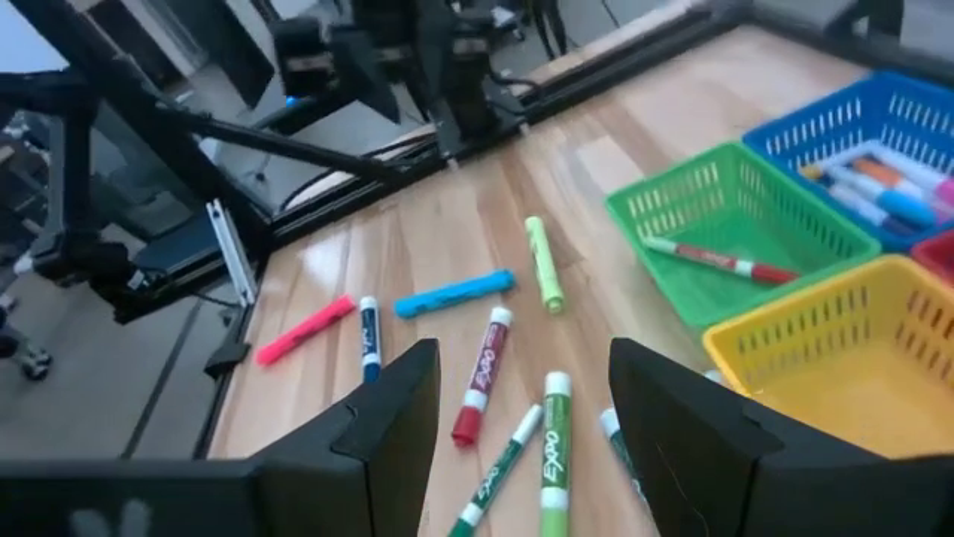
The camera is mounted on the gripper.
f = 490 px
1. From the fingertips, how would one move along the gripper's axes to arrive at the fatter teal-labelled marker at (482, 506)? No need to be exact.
0.01 meters left, 0.19 meters down, 0.14 meters forward
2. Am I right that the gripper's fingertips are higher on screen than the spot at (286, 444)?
yes
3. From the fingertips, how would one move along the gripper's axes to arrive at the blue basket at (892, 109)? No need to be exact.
0.30 meters right, 0.04 meters up, 0.28 meters forward
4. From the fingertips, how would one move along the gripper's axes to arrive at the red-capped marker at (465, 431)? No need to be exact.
0.02 meters left, 0.17 meters down, 0.19 meters forward
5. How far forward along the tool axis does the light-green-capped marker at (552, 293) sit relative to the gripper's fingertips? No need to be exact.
~0.27 meters
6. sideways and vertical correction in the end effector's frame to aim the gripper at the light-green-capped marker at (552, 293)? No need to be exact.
0.05 meters right, 0.10 meters down
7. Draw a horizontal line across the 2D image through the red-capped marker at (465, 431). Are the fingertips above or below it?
above
